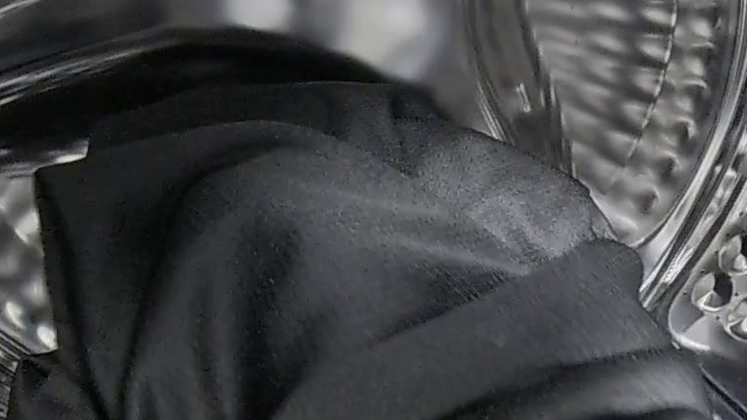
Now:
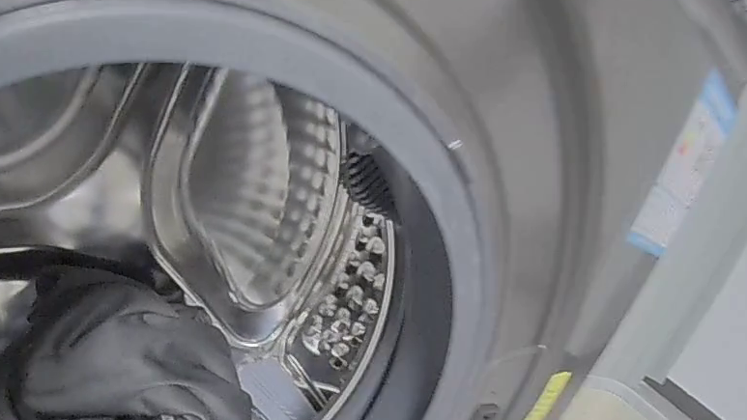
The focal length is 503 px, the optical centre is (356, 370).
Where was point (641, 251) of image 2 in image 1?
out of view
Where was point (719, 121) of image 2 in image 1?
out of view
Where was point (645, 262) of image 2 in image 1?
out of view
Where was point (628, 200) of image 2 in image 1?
out of view
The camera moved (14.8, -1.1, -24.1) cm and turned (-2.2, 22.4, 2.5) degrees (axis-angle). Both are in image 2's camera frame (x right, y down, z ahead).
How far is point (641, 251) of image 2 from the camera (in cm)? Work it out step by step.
Same point in image 1: out of view, so can't triangulate
Depth by eye ~ 28.3 cm
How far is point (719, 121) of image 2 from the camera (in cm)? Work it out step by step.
Same point in image 1: out of view, so can't triangulate
Depth by eye ~ 24.5 cm
